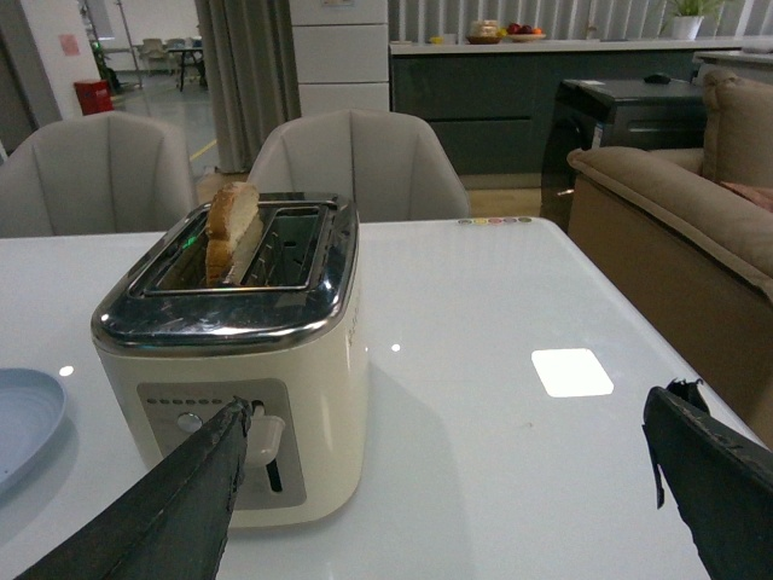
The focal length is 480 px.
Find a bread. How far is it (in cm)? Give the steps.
Location: (234, 204)
Endpoints: (206, 223), (240, 240)
Apparent span = √((240 − 206)² + (240 − 223)²) = 38 px
True span ≈ 2.5 cm
Depth = focal length × true span ÷ apparent span = 480 × 2.5 ÷ 38 = 31.6 cm
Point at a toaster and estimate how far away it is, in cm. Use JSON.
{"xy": [269, 337], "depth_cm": 25.6}
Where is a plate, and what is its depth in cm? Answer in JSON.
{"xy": [33, 398], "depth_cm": 49.3}
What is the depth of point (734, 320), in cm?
102.1
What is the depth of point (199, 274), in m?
0.348
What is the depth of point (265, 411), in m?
0.274
